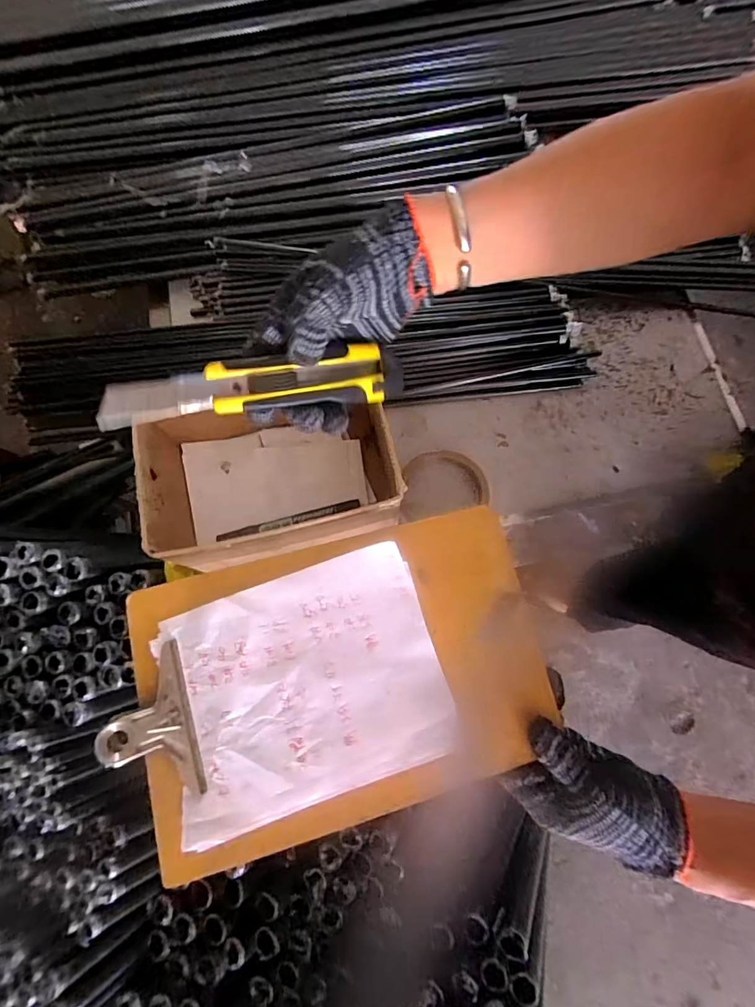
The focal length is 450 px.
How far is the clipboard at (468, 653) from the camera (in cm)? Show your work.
Edge pixels: (145, 765), (542, 653)
Physical span parallel to the image plane ~ 29.9 cm
Span in pixels = sqrt((542 - 145)**2 + (765 - 653)**2) = 412 px
Depth = focal length * physical span / span in pixels = 450 * 29.9 / 412 = 32.7 cm
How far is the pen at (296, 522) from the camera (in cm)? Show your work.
Edge pixels: (215, 540), (360, 503)
Physical span parallel to the image plane ~ 14.5 cm
Span in pixels = sqrt((360 - 215)**2 + (540 - 503)**2) = 150 px
Depth = focal length * physical span / span in pixels = 450 * 14.5 / 150 = 43.5 cm
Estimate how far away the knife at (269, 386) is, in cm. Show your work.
Edge pixels: (101, 400), (402, 371)
Physical span parallel to the image plane ~ 20.0 cm
Span in pixels = sqrt((402 - 101)**2 + (400 - 371)**2) = 302 px
Depth = focal length * physical span / span in pixels = 450 * 20.0 / 302 = 29.8 cm
